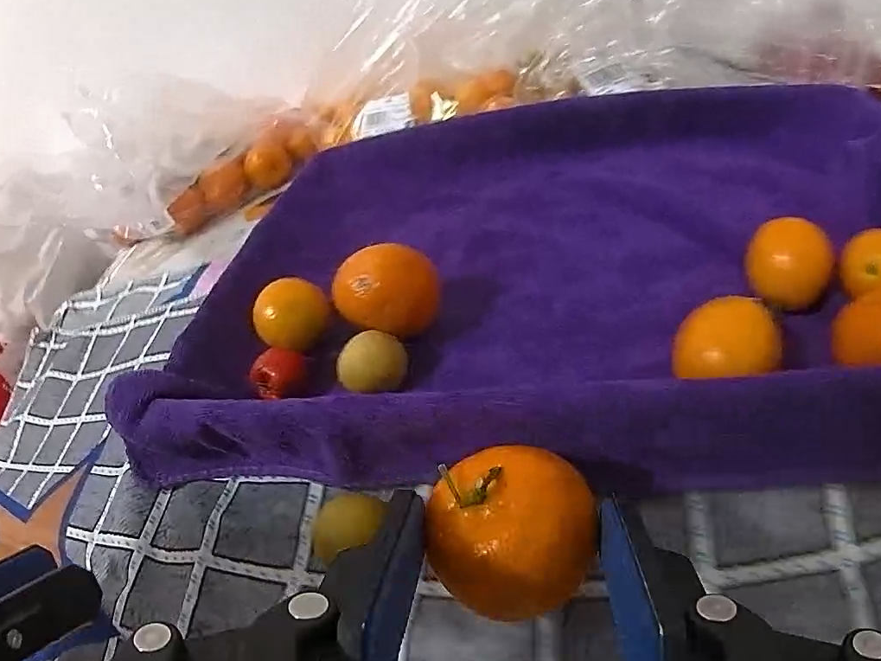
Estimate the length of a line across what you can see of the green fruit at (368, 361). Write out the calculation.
Real span: about 2.6 cm
Endpoints: (337, 361), (407, 361)
Span in the image = 407 - 337 = 70 px
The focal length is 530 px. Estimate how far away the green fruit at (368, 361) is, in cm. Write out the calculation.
Depth = focal length * real span / span in the image = 530 * 2.6 / 70 = 19.7 cm
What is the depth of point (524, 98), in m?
0.31
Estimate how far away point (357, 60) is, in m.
0.33
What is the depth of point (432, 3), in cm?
30.3
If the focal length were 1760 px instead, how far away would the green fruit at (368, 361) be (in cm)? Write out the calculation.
Depth = focal length * real span / span in the image = 1760 * 2.6 / 70 = 65.4 cm
